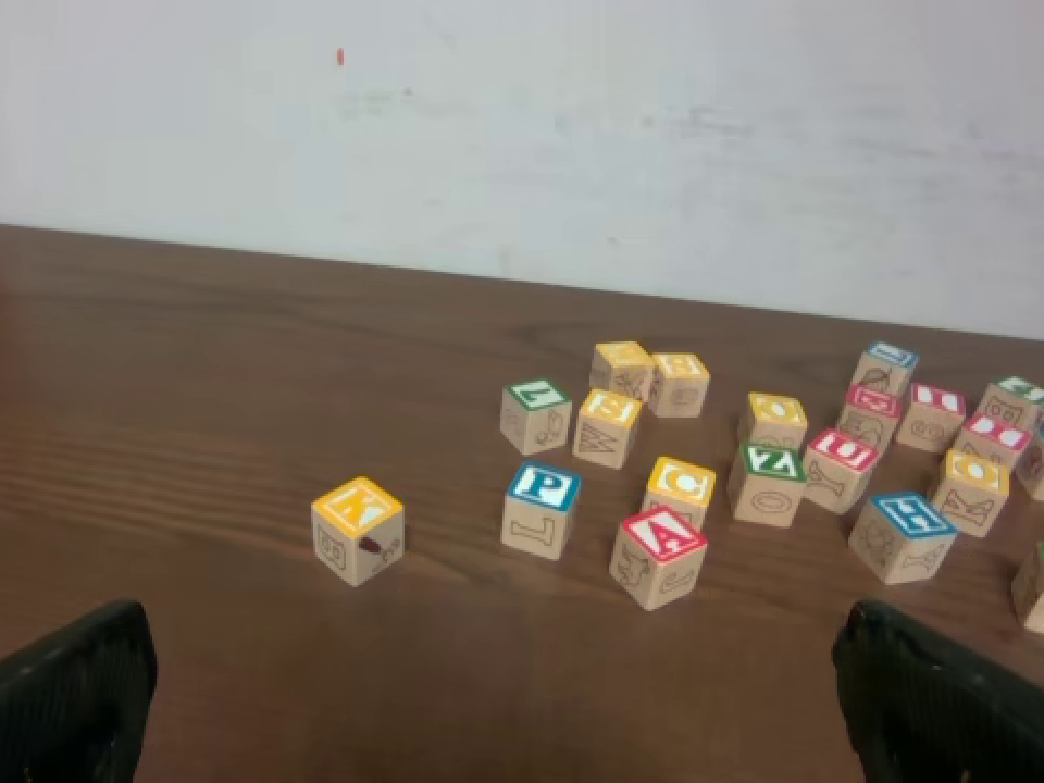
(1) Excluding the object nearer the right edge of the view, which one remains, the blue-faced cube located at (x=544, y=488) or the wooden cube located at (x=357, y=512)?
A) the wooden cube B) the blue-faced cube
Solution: A)
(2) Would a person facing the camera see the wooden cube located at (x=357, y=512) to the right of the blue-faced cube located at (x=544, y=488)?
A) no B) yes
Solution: B)
